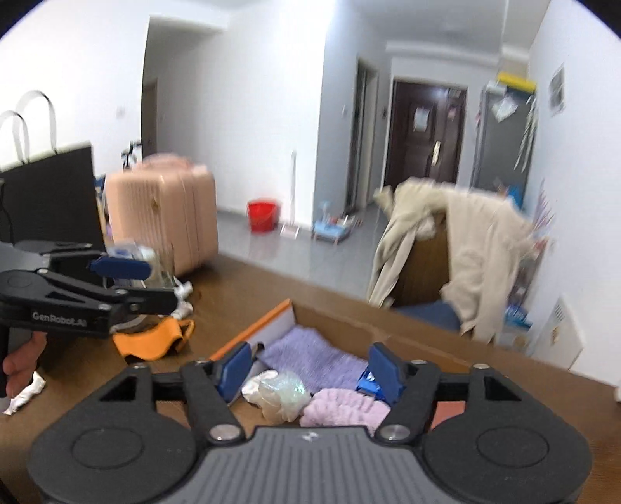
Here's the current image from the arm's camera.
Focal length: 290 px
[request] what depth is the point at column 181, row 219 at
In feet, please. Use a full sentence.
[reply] The distance from the camera to the point at column 181, row 219 is 1.8 ft.
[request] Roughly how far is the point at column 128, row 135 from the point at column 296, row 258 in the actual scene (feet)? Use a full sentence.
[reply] The point at column 128, row 135 and the point at column 296, row 258 sit about 6.7 ft from each other.
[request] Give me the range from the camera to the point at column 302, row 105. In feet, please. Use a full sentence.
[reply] From where the picture was taken, the point at column 302, row 105 is about 7.9 ft away.
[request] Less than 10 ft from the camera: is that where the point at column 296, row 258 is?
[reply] yes
